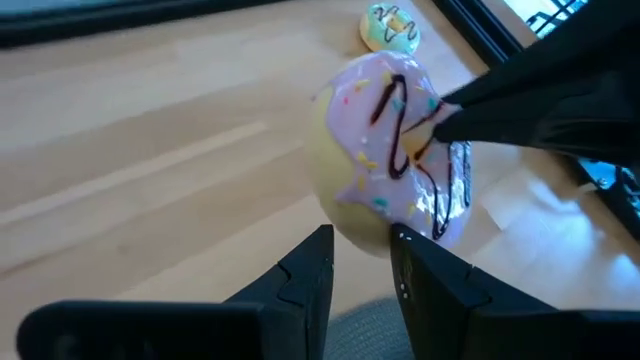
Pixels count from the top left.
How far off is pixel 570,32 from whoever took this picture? 0.119 meters
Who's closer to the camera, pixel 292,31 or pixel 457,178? pixel 457,178
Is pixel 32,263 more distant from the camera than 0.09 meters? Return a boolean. true
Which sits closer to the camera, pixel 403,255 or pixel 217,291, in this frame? pixel 403,255
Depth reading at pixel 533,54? 0.125 meters
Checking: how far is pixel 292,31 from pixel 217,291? 0.315 meters
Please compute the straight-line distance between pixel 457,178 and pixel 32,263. 0.283 meters
